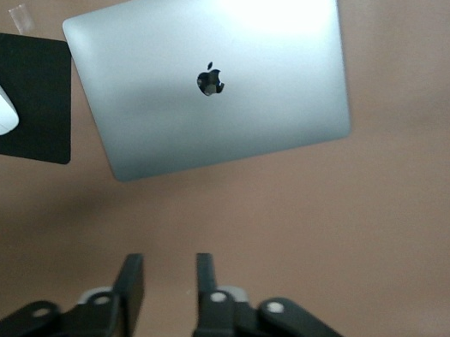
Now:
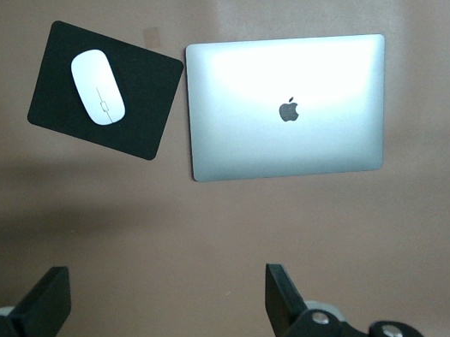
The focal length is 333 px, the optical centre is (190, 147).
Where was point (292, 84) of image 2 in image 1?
[209, 44]
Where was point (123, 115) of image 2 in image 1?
[17, 120]
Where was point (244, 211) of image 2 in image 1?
[185, 205]
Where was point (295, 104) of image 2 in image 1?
[216, 71]
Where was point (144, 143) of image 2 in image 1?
[53, 146]
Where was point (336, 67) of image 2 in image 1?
[266, 10]
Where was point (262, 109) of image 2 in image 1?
[176, 85]
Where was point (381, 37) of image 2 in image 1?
out of view
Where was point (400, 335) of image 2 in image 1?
on the gripper
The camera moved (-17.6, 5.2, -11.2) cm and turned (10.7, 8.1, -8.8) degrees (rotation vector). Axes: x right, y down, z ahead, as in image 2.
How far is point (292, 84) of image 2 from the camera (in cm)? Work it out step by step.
In image 1: (209, 44)
Lens distortion: small
Corrected for the turn = (209, 44) rotated by (-10.7, -8.1, 8.8) degrees = (172, 109)
Shift in x = 172 - 292 = -120 px
Pixels from centre = 172 - 190 = -18 px
Depth = (focal length · move right - pixels from centre · move ahead) / shift = (333 · (-17.6) - (-18) · (-11.2)) / (-120) = (-5860.8 - 201.6) / (-120) = -6062.4 / (-120) = 50.5 cm
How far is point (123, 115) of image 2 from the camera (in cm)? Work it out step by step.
In image 1: (17, 120)
Lens distortion: small
Corrected for the turn = (17, 120) rotated by (-10.7, -8.1, 8.8) degrees = (-45, 150)
Shift in x = -45 - 123 = -168 px
Pixels from centre = -45 - 190 = -235 px
Depth = (focal length · move right - pixels from centre · move ahead) / shift = (333 · (-17.6) - (-235) · (-11.2)) / (-168) = (-5860.8 - 2632) / (-168) = -8492.8 / (-168) = 50.6 cm
